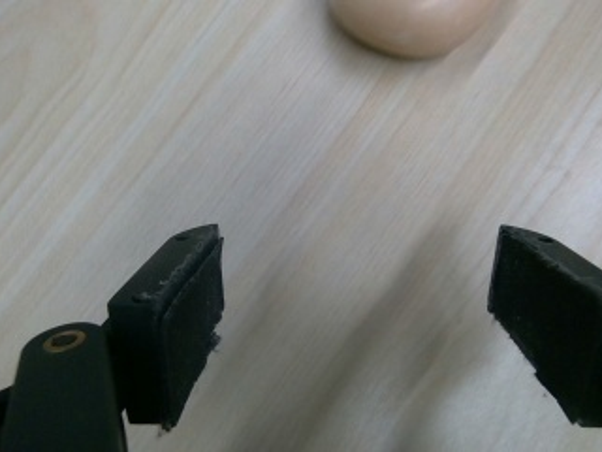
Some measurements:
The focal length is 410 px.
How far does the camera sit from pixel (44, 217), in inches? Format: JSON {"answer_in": 5.4}
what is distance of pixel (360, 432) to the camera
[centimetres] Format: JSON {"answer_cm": 11.9}
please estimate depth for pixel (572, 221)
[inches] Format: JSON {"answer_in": 4.8}
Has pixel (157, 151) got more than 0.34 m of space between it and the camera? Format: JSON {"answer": false}
